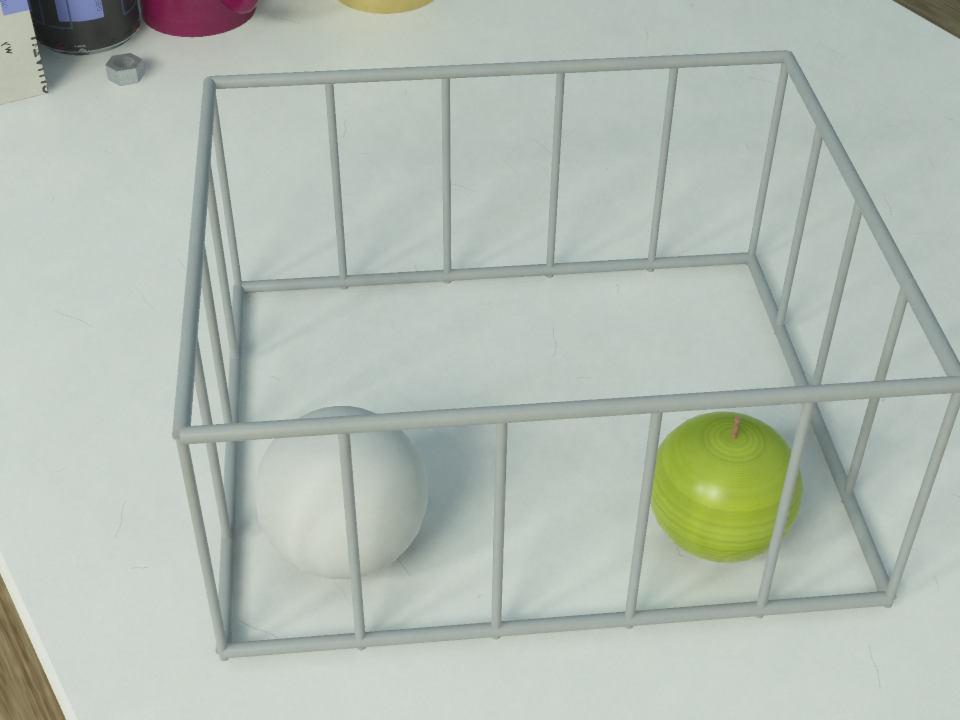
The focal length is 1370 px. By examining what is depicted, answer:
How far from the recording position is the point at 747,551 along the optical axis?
20.59 inches

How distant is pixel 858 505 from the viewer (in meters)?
0.56

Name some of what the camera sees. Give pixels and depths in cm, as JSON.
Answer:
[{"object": "ball", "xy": [317, 502], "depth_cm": 49.7}]

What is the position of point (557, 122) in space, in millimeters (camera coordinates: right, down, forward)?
(35, -108, 622)

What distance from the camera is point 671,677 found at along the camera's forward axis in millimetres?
507

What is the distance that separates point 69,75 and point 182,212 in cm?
16.5

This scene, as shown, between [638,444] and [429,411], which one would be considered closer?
[429,411]

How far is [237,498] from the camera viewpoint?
57.1cm

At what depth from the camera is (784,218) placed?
72.1 cm

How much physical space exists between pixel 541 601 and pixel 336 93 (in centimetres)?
39.0

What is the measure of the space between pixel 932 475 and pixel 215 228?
30.3 cm

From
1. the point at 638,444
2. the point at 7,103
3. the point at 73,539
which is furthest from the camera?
the point at 7,103

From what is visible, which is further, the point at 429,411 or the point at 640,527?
the point at 640,527

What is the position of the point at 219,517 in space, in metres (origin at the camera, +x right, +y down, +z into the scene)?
(-0.103, 0.062, 0.538)

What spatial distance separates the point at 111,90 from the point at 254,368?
0.27 m

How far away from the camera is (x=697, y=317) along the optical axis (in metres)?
0.66

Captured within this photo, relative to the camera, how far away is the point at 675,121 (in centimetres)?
79.0

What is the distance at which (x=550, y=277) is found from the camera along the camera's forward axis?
2.238 ft
